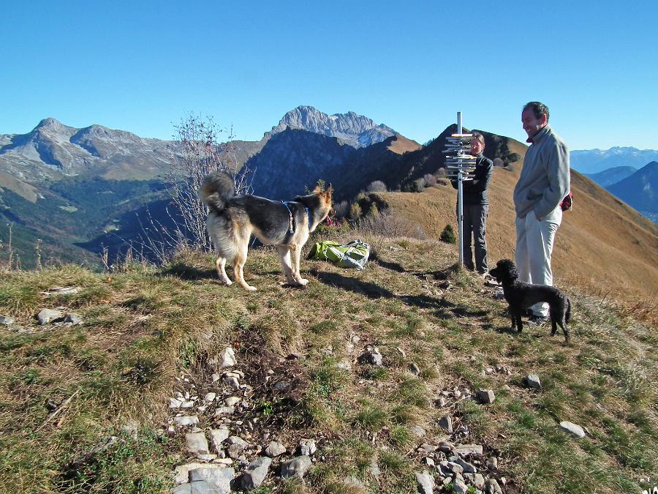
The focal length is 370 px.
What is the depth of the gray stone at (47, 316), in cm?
421.5
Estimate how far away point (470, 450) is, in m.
3.637
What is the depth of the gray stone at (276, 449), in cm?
321.9
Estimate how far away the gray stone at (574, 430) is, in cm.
413.3
